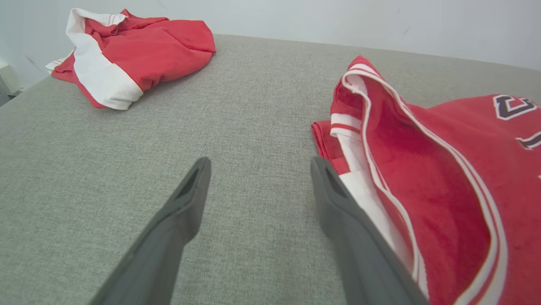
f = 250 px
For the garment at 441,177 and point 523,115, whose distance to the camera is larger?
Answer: For the garment at 441,177 versus point 523,115, the deeper object is point 523,115.
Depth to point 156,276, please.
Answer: The scene depth at point 156,276 is 61 millimeters.
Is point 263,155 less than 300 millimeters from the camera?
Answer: yes
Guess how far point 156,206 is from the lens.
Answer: From the lens, point 156,206 is about 172 millimeters away.
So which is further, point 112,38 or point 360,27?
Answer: Between point 112,38 and point 360,27, the object deeper in the scene is point 360,27.
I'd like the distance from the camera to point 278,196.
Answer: Measured from the camera, point 278,196 is 181 millimeters away.
